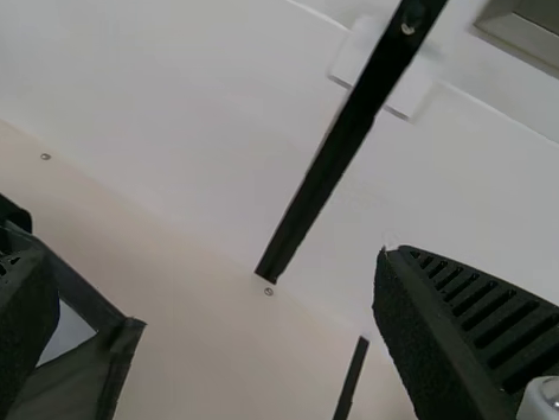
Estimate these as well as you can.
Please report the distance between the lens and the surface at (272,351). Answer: ~66.3 cm
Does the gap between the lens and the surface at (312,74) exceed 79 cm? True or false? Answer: false
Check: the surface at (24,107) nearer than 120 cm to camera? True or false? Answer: true
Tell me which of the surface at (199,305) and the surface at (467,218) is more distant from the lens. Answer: the surface at (199,305)
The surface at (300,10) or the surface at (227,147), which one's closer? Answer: the surface at (300,10)
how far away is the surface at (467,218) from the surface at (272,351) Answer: ~31.7 cm
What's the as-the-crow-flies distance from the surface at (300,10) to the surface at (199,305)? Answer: ~41.2 cm
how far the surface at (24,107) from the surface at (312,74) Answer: ~49.0 cm
